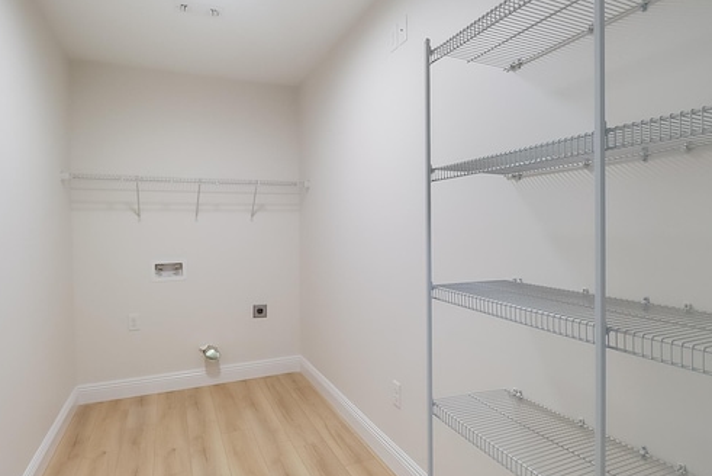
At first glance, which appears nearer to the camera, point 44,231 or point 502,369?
point 502,369

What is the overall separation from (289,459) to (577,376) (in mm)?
1713

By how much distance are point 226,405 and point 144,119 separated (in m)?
2.17

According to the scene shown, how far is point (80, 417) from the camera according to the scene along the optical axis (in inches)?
119

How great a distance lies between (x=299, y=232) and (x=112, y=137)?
5.07 ft

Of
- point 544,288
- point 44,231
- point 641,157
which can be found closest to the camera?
point 641,157

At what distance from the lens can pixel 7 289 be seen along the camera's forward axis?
1.95m

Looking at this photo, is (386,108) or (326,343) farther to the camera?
(326,343)

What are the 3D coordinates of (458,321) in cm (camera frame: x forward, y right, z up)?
(176, 41, -33)

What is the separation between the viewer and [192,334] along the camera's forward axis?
3.54 metres

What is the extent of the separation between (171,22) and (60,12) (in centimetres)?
58

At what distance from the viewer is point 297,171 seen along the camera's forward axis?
12.5 ft

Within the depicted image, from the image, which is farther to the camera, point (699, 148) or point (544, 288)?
point (544, 288)

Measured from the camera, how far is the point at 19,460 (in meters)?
2.01

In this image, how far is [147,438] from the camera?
105 inches

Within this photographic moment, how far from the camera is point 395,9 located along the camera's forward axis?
86.8 inches

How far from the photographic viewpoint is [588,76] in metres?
1.20

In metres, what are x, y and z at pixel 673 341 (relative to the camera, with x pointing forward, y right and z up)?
(0.73, 0.54, -0.18)

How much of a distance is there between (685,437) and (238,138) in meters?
3.39

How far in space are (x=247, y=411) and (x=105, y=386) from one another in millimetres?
1123

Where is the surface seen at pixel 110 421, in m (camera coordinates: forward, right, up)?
(2.93, -1.59, -1.19)

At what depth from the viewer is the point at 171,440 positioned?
8.69 feet

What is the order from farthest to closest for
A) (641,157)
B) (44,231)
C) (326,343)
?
1. (326,343)
2. (44,231)
3. (641,157)
